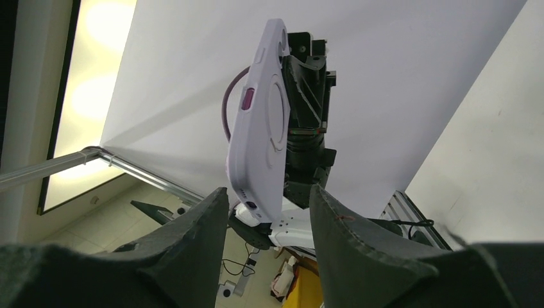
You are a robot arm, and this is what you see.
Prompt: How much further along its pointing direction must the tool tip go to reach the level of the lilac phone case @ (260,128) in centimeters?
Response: 3.8

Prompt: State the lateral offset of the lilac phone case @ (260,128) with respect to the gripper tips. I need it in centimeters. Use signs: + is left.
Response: 0.6

